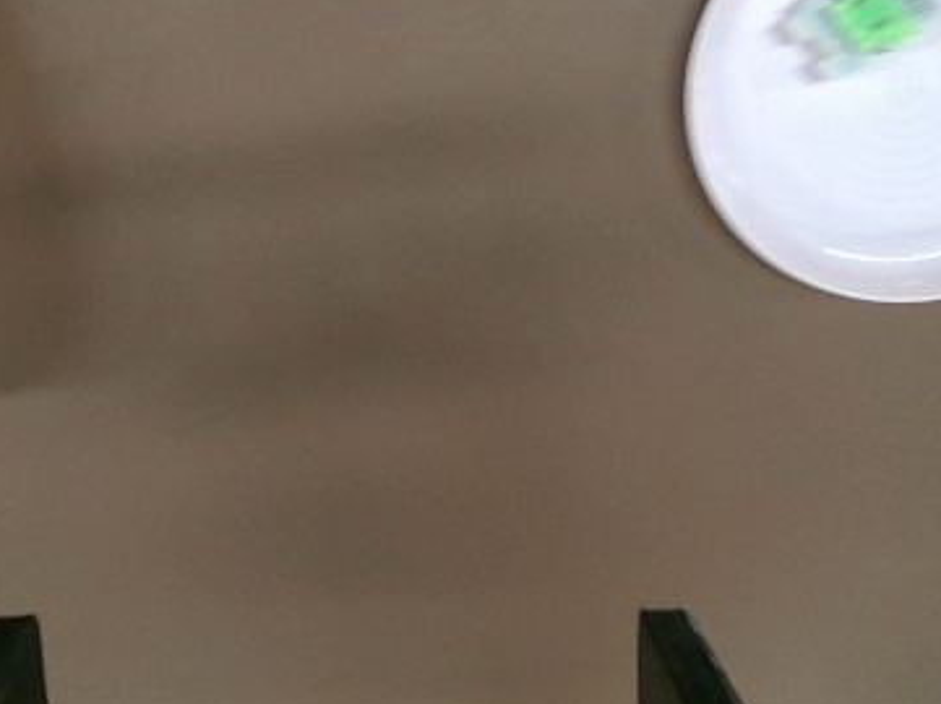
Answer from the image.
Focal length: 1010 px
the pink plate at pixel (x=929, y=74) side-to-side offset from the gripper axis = 235 millimetres to the right.
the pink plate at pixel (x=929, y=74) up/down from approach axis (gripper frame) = 109 millimetres up.
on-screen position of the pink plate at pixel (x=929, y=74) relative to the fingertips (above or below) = Above.
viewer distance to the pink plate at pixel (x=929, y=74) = 425 millimetres.
